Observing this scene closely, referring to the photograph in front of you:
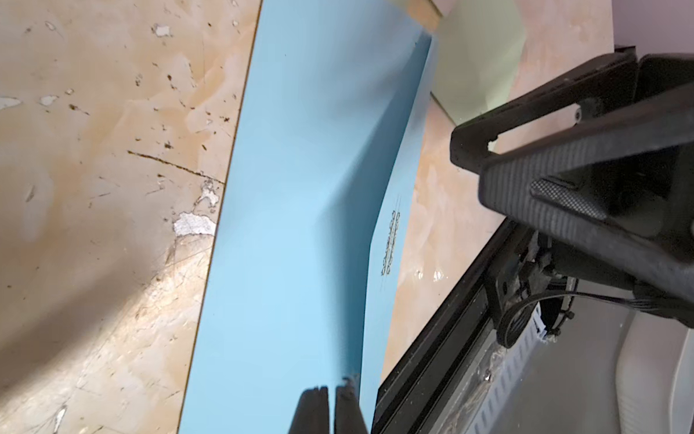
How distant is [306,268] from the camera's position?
179 millimetres

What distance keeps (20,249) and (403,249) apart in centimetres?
17.7

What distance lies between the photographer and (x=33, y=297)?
108 mm

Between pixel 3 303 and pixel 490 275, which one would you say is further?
pixel 490 275

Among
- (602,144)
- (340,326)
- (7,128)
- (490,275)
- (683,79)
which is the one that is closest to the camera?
(7,128)

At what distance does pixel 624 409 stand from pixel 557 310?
0.340m

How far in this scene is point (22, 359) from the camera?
0.108 m

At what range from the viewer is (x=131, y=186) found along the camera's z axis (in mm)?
122

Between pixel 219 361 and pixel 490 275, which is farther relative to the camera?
pixel 490 275

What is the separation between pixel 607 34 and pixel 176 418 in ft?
1.770

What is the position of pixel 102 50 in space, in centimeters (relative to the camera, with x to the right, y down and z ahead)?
(-7.4, -4.7, 11.1)

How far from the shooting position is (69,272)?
11.3cm

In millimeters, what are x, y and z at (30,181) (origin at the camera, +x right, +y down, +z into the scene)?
(-89, -9, 103)

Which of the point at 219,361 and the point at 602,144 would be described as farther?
the point at 219,361

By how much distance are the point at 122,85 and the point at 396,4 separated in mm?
142

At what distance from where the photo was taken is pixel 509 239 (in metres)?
0.316

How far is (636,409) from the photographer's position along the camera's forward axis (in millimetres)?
600

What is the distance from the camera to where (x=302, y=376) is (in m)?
0.186

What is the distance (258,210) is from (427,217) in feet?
0.396

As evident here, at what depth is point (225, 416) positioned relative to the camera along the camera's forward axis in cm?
16.0

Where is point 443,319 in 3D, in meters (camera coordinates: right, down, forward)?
(0.062, 0.062, 0.265)

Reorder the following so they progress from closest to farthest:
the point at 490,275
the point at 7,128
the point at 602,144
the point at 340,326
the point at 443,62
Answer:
the point at 7,128
the point at 602,144
the point at 340,326
the point at 443,62
the point at 490,275

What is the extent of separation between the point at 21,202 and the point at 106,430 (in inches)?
2.94
